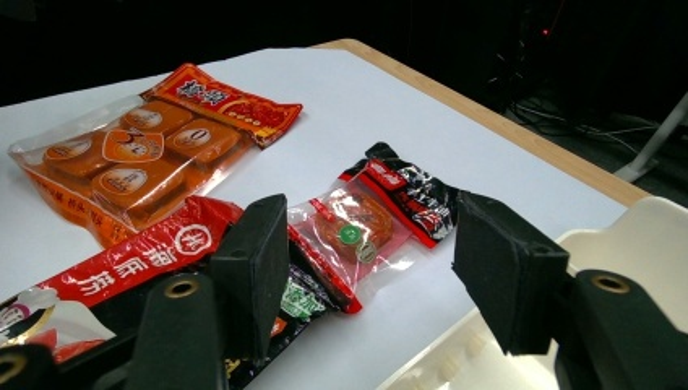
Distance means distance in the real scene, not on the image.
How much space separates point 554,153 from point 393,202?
0.235 m

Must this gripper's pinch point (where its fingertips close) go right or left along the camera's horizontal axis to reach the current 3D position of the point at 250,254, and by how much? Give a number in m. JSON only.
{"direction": "left", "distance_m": 0.027}

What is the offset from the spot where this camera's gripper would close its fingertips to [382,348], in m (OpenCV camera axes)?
(0.017, 0.094, 0.118)

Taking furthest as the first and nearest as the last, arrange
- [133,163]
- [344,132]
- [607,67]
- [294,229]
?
[607,67], [344,132], [133,163], [294,229]

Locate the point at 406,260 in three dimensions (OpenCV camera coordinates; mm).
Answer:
(50, 52, 281)

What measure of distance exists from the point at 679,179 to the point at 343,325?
1817mm

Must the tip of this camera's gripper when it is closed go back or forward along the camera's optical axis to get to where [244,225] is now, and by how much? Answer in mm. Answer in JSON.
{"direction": "back", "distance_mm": 30}

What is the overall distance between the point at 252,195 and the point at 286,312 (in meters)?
0.140

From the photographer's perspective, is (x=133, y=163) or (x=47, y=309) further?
(x=133, y=163)

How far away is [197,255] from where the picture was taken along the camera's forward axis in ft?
0.847

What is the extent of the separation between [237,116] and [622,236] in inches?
14.73

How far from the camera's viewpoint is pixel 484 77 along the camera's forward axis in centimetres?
154.5

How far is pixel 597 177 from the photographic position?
38.1 centimetres

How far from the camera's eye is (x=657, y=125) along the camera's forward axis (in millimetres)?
1609

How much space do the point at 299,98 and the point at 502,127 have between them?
264 mm

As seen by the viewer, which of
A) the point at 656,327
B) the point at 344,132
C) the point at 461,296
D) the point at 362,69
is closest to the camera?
the point at 656,327

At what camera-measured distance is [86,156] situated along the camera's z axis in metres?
0.316

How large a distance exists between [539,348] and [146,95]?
0.478 meters

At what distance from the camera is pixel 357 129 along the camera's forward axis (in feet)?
1.364

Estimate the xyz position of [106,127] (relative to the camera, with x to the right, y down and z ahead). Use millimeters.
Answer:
(-239, -68, 353)

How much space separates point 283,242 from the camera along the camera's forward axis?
0.303ft

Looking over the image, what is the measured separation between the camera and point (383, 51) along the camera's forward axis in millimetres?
1537

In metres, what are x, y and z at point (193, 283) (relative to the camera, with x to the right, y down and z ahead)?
(-0.028, 0.016, 0.065)

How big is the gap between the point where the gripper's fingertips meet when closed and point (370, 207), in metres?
0.184

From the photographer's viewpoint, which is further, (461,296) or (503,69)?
(503,69)

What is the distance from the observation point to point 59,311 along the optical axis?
204 millimetres

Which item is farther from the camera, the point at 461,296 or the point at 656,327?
the point at 461,296
